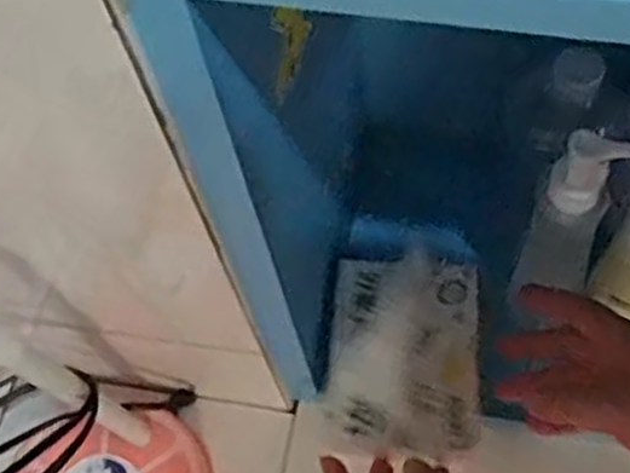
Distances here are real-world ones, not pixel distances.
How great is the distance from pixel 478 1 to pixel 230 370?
1.352ft

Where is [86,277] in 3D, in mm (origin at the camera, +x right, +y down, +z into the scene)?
(-138, 25, 573)

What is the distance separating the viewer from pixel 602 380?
1.440 ft

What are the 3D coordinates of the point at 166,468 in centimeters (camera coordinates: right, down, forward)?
(-9.2, 14.5, 58.5)

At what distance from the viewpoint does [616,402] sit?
17.07 inches

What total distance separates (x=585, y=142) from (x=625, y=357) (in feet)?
0.354

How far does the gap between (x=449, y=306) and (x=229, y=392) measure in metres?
0.164

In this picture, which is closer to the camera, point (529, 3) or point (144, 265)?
point (529, 3)

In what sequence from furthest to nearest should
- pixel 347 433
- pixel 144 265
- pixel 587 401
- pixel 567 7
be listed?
pixel 144 265, pixel 347 433, pixel 587 401, pixel 567 7

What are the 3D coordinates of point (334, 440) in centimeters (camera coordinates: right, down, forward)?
(1.1, 11.8, 53.1)

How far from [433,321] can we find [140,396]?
19.9cm

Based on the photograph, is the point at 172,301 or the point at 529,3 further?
the point at 172,301

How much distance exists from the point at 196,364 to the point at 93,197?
0.438ft

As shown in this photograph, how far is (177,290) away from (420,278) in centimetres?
15.6

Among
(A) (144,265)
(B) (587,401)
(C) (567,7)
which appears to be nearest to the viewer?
(C) (567,7)

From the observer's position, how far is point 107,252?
572 millimetres

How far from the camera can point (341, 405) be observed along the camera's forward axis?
0.533 meters

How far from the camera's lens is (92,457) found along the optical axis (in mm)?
591

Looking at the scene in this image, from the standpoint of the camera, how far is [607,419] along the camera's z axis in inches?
17.14

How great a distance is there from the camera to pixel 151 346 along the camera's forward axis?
0.603m

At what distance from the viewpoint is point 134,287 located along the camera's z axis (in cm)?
58.6

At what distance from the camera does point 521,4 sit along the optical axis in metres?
0.245

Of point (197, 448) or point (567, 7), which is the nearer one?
point (567, 7)
